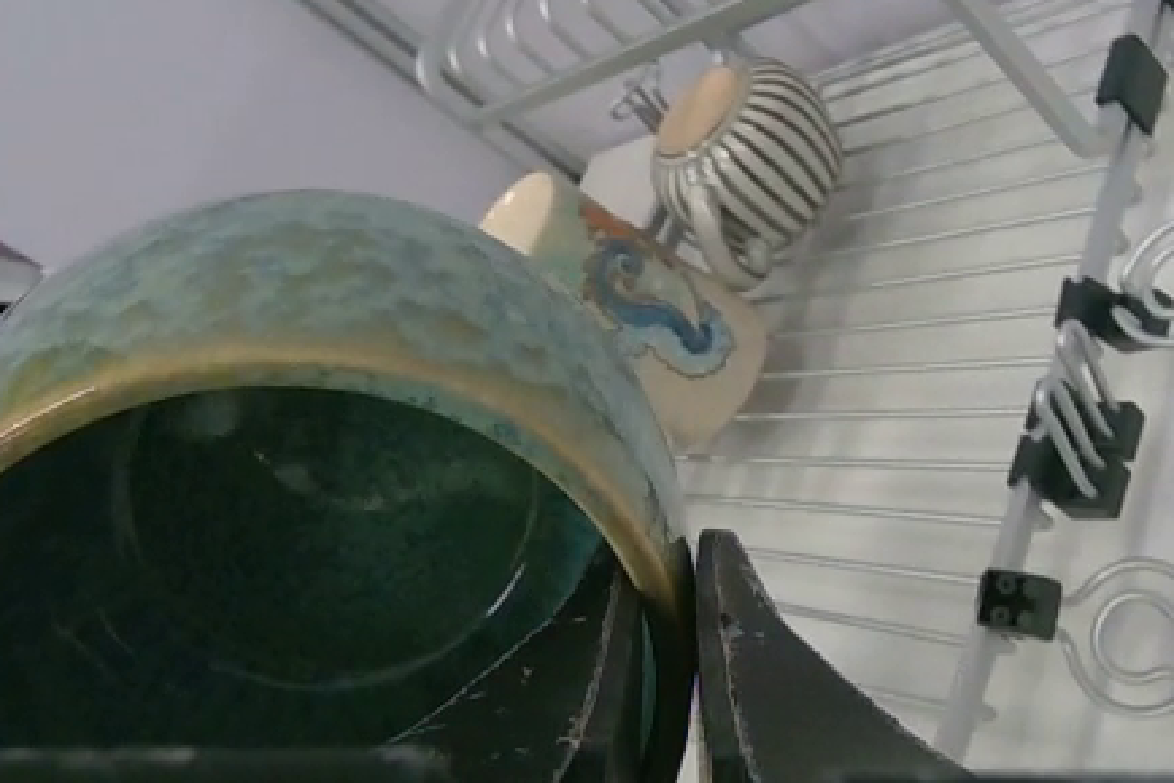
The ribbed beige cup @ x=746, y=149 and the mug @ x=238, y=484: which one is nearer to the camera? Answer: the mug
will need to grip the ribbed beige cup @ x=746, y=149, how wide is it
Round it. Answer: 10 centimeters
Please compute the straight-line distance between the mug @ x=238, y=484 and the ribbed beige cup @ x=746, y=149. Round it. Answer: 41 centimeters
